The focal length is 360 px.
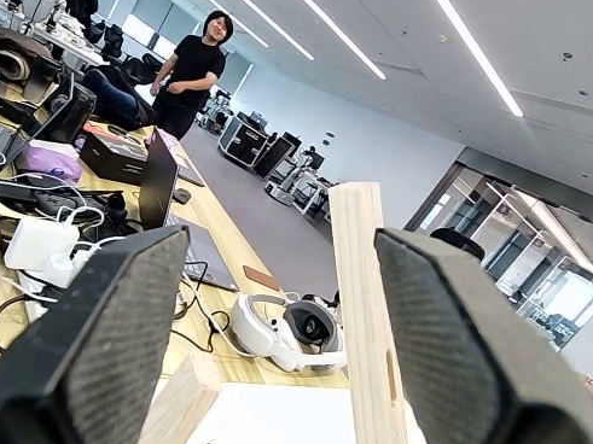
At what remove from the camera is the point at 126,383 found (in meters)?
0.066

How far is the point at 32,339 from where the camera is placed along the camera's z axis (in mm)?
53

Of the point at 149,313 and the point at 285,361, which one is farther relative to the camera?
the point at 285,361

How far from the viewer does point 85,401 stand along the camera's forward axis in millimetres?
54

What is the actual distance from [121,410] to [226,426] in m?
0.545

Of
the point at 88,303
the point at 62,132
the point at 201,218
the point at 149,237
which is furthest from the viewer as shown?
the point at 201,218

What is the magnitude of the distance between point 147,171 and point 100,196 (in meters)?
0.152

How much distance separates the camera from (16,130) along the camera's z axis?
986 millimetres

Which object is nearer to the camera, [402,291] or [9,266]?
[402,291]

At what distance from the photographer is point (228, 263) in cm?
109.9

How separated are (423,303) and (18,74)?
175.3cm

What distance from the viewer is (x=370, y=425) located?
0.188 meters

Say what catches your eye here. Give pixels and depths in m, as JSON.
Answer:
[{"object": "held leg", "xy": [370, 339], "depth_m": 0.184}]

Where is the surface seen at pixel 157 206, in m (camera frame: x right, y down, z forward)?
(-0.321, -0.035, 0.834)

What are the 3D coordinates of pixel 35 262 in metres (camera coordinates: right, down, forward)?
(-0.381, 0.059, 0.522)

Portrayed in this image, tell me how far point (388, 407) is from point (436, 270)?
142mm

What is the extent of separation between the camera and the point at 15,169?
2.644 feet

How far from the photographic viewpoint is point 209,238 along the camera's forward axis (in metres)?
1.163
